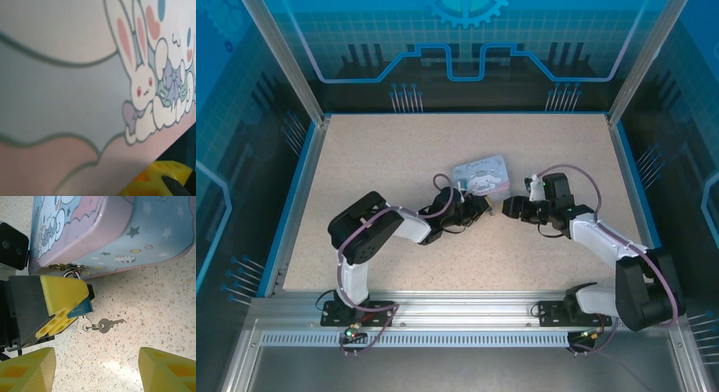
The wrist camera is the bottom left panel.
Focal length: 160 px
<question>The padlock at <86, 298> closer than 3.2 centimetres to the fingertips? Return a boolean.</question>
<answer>false</answer>
